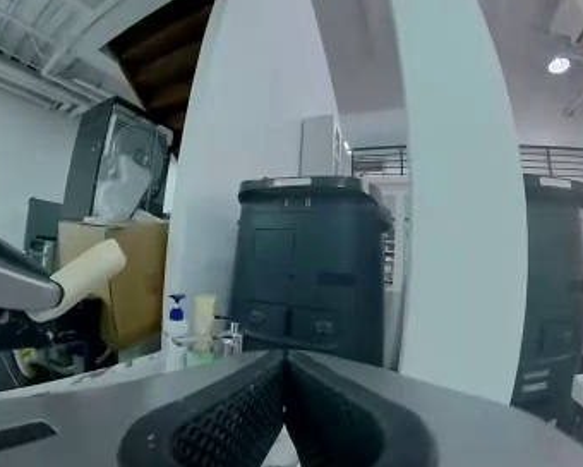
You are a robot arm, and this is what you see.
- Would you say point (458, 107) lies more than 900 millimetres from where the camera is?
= no
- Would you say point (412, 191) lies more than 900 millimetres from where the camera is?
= no
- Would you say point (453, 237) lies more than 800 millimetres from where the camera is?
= no
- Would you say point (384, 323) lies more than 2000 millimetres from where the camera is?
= no
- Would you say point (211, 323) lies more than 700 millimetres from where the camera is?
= no
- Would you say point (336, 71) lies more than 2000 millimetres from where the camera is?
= yes
